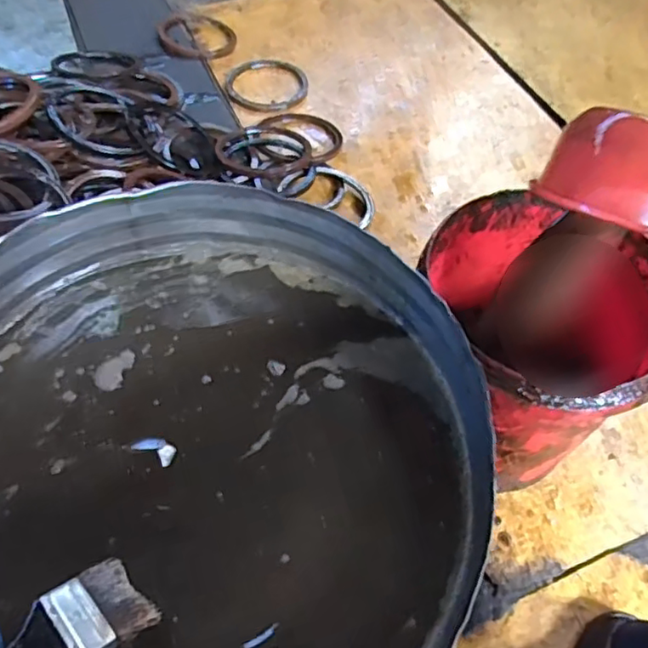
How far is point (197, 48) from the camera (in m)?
1.641
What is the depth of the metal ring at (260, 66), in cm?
154.5
